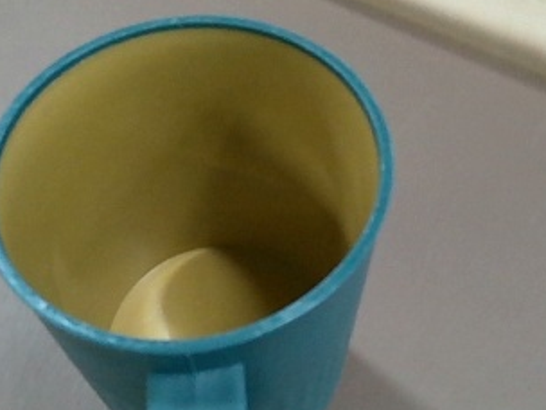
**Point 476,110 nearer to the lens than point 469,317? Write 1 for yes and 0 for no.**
0

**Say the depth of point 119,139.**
0.176 metres

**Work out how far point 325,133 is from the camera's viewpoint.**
0.163 metres

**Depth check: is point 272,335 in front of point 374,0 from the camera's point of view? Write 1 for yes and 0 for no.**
1

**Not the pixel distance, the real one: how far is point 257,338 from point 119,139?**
0.078 metres

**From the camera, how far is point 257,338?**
0.119 metres

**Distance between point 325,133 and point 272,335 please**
0.059 metres

